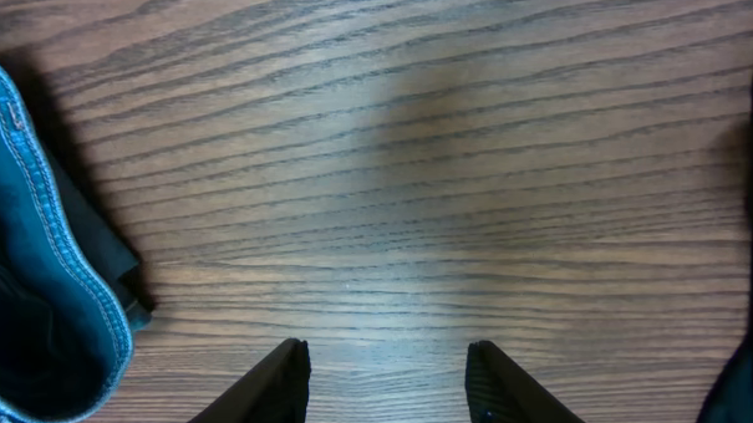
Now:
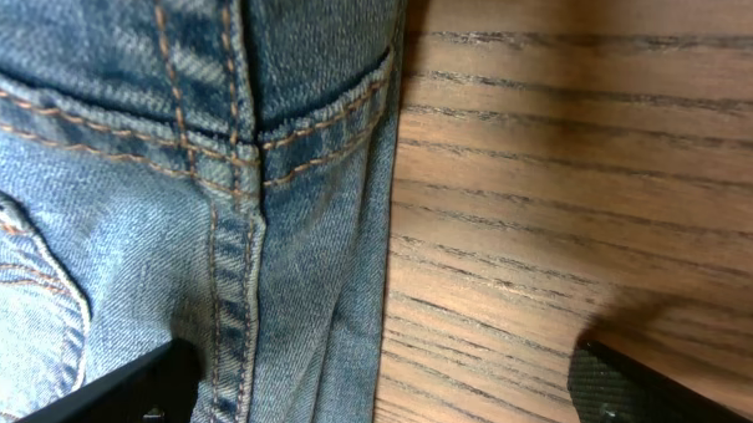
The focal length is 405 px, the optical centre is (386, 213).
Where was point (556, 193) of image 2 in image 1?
[154, 215]
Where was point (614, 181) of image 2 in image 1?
[169, 204]
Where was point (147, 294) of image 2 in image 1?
out of view
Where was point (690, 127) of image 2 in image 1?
[178, 178]
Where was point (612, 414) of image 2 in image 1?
on the gripper
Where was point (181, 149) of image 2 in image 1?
out of view
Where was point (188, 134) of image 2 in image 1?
out of view
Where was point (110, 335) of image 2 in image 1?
out of view
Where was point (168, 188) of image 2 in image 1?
out of view
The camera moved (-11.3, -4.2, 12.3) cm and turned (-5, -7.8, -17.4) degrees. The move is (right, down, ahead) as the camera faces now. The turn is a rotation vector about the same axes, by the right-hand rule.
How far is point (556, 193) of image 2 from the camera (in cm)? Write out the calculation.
In image 1: (154, 215)
Lens distortion: small
Corrected for the turn = (154, 215) rotated by (5, 7.8, 17.4) degrees = (234, 123)
Shift in x = 234 - 556 = -322 px
Pixels from centre = 234 - 386 = -152 px
Depth = (focal length · move right - pixels from centre · move ahead) / shift = (405 · (-11.3) - (-152) · 12.3) / (-322) = (-4576.5 - (-1869.6)) / (-322) = -2706.9 / (-322) = 8.4 cm
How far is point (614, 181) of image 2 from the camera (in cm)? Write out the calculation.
In image 1: (169, 204)
Lens distortion: small
Corrected for the turn = (169, 204) rotated by (5, 7.8, 17.4) degrees = (250, 117)
Shift in x = 250 - 614 = -364 px
Pixels from centre = 250 - 386 = -136 px
Depth = (focal length · move right - pixels from centre · move ahead) / shift = (405 · (-11.3) - (-136) · 12.3) / (-364) = (-4576.5 - (-1672.8)) / (-364) = -2903.7 / (-364) = 8.0 cm
